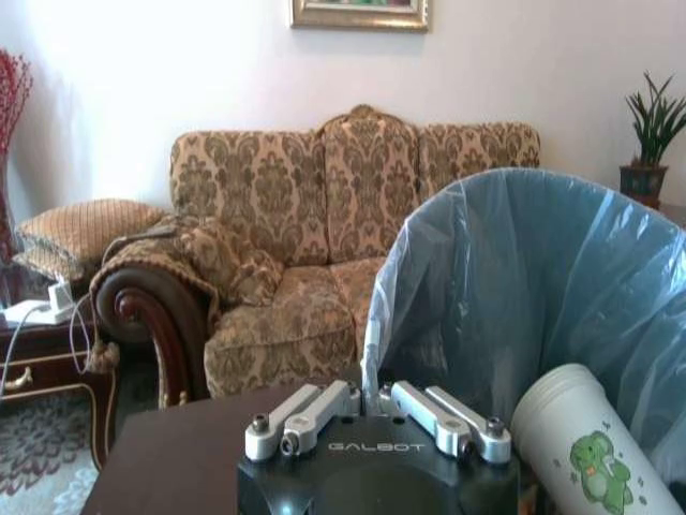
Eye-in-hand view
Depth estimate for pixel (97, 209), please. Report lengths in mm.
1621 mm
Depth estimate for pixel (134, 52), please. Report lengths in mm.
1849 mm
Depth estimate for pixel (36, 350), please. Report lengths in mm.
1225 mm
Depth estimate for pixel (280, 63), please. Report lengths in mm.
2018 mm
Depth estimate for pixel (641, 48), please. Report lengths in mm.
2511 mm
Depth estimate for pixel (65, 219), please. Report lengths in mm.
1523 mm
